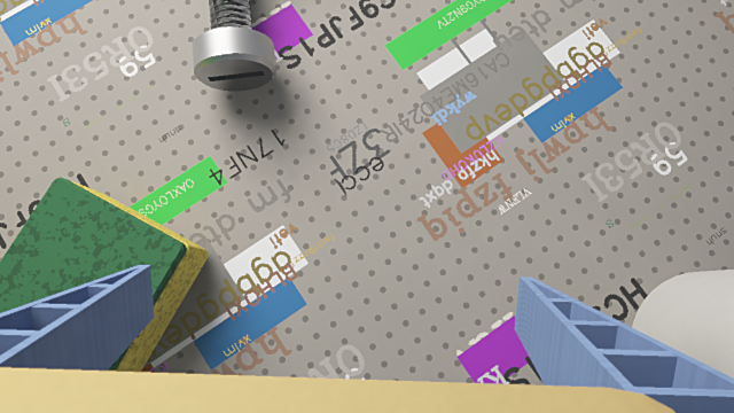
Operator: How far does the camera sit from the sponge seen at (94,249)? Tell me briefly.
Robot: That's 20.5 centimeters.
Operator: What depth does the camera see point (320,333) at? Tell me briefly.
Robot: Looks like 23.6 centimeters.
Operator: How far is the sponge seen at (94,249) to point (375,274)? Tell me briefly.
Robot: I'd say 12.2 centimeters.
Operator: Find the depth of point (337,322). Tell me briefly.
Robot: It's 23.7 centimeters away.
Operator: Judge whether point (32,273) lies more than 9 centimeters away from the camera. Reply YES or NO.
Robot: YES.
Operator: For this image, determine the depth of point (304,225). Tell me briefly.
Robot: Maybe 24.5 centimeters.
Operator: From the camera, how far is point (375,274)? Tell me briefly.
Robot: About 24.1 centimeters from the camera.
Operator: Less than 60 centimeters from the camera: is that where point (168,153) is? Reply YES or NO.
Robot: YES.
